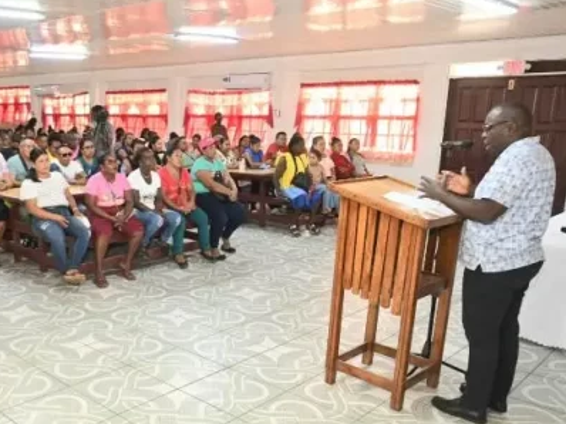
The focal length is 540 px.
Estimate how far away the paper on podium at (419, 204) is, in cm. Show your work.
Edge pixels: (383, 195), (455, 214)
Physical size ≈ 33.3 cm
Size in the image = √((455 − 383)² + (214 − 195)²) = 74 px
Depth = focal length × physical size / size in the image = 540 × 33.3 / 74 = 243.0 cm
